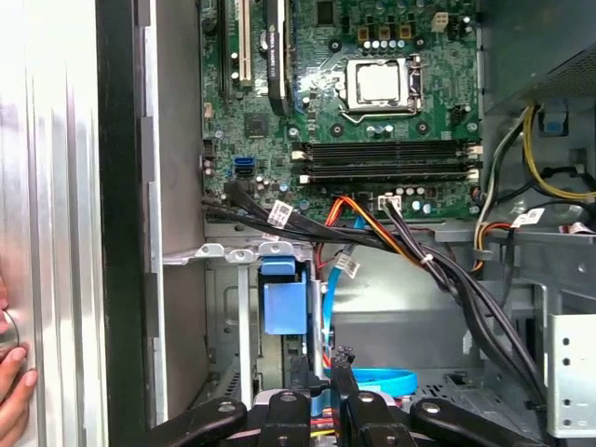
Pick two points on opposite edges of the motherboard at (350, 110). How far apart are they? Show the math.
Physical span ~ 24.2 cm
Endpoints: (203, 110), (478, 110)
Apparent span = 478 - 203 = 275 px
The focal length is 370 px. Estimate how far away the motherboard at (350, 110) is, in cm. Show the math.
Depth = focal length * physical span / apparent span = 370 * 24.2 / 275 = 32.6 cm
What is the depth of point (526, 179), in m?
0.30
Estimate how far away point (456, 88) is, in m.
0.32
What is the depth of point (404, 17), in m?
0.32
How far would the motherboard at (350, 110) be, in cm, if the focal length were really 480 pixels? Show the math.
Depth = focal length * physical span / apparent span = 480 * 24.2 / 275 = 42.2 cm
